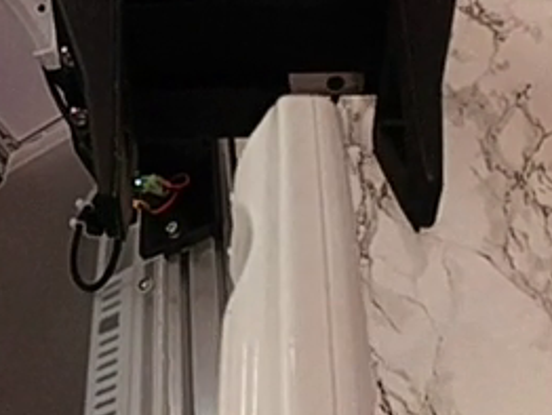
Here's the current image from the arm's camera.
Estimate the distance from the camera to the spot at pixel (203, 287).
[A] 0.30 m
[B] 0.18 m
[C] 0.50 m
C
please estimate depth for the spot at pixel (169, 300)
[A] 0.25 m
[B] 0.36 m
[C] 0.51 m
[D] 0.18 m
C
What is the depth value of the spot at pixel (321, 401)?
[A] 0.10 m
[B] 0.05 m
A
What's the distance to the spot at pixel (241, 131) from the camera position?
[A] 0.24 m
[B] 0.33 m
A
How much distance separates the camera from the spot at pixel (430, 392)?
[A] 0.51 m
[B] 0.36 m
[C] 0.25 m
B
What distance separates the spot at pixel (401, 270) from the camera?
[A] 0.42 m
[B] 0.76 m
A
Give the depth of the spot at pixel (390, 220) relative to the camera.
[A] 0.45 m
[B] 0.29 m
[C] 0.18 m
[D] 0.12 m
A
